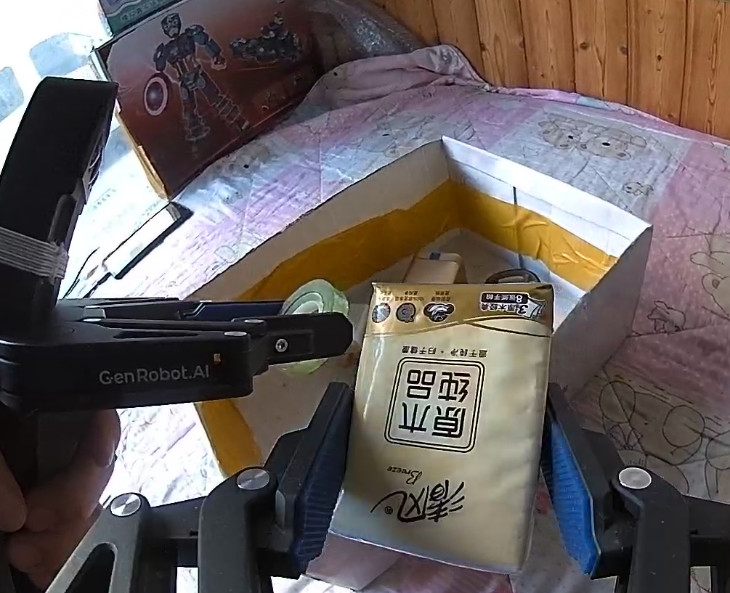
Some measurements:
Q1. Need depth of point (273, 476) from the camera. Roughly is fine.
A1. Around 8 cm

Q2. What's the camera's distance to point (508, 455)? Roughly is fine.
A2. Around 9 cm

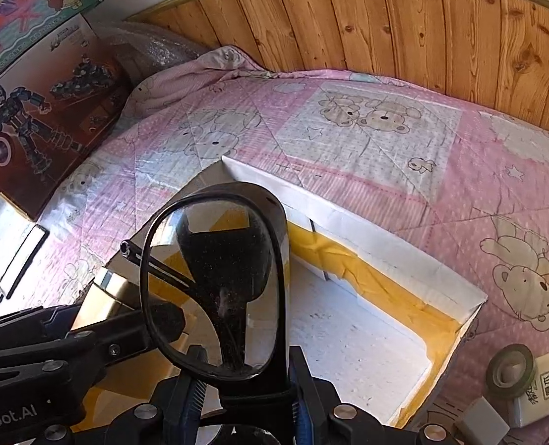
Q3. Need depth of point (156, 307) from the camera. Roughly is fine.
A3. Around 10 cm

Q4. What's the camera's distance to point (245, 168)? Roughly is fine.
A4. Around 24 cm

